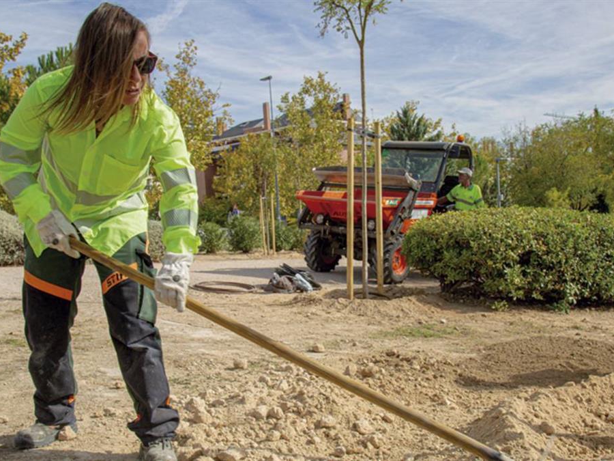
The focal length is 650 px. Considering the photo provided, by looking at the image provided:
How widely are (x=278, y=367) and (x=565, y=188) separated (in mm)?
21904

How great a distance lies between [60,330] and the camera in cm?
316

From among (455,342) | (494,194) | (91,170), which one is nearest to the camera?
(91,170)

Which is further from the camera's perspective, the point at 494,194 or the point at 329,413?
the point at 494,194

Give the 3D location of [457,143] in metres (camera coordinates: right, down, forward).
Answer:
(2.62, -1.52, 11.39)

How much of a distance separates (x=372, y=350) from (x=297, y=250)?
14.4 m

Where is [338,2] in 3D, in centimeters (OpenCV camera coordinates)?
(38, -281, 807)

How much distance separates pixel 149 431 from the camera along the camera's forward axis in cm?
295

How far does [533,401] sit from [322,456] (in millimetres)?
1193

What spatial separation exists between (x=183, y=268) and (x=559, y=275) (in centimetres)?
618

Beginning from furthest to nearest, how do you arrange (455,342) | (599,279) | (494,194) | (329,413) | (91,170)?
(494,194), (599,279), (455,342), (329,413), (91,170)

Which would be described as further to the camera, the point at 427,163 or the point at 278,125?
the point at 278,125

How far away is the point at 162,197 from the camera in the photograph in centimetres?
297

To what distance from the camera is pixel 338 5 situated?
8.09 meters

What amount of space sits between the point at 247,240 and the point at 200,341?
41.0 ft

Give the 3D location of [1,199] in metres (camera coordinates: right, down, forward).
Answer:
(-8.13, -0.83, 17.39)

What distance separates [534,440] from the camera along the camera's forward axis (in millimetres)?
2937

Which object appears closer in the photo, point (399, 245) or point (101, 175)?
point (101, 175)

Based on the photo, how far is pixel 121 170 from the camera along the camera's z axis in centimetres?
297

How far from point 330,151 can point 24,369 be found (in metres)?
15.7

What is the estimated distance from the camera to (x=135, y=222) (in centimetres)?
316

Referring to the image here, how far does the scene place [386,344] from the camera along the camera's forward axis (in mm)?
5952

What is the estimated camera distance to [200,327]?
21.4 ft
